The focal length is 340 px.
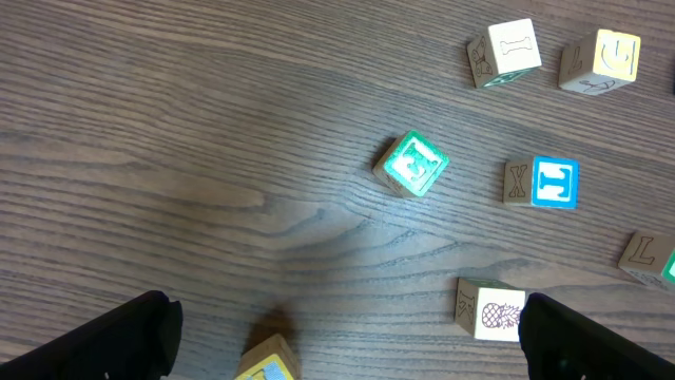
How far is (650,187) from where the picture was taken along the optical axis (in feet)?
0.822

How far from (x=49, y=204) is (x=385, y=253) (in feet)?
0.701

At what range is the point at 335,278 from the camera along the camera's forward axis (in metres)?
0.225

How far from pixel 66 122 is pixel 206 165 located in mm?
89

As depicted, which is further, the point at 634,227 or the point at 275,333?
the point at 634,227

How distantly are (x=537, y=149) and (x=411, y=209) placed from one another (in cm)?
10.2

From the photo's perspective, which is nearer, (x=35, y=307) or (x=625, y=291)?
(x=35, y=307)

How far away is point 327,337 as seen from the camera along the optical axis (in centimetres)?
22.3

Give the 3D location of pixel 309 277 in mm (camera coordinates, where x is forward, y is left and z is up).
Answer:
(223, 19, -56)

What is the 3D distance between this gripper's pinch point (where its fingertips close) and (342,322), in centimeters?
13.9

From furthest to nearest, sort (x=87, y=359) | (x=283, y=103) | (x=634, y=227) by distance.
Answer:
(x=634, y=227) → (x=283, y=103) → (x=87, y=359)

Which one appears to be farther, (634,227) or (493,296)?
(634,227)

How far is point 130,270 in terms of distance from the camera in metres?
0.212

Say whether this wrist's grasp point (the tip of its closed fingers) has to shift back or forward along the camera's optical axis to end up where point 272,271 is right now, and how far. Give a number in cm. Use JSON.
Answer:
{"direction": "forward", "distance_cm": 12.6}

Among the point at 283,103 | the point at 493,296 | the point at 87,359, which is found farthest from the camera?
the point at 283,103

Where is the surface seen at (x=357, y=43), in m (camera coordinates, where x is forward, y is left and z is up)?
(0.233, -0.012, 0.100)

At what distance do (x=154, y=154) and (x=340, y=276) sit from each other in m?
0.142

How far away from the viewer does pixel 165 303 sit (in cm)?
8.8

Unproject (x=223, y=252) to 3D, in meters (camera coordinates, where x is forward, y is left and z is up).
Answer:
(0.219, 0.074, -0.039)

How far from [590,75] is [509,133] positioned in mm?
58

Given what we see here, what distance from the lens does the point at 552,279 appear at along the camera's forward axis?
0.240m

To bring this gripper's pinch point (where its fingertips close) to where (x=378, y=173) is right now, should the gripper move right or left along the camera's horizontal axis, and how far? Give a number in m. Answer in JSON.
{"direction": "right", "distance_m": 0.026}

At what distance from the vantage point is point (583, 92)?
0.245 m

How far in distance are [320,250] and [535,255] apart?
151 mm

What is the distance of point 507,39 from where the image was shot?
0.694 feet

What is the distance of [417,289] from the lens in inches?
9.06

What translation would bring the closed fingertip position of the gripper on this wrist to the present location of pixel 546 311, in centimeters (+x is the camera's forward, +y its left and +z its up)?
(-1.2, -5.2, 0.4)
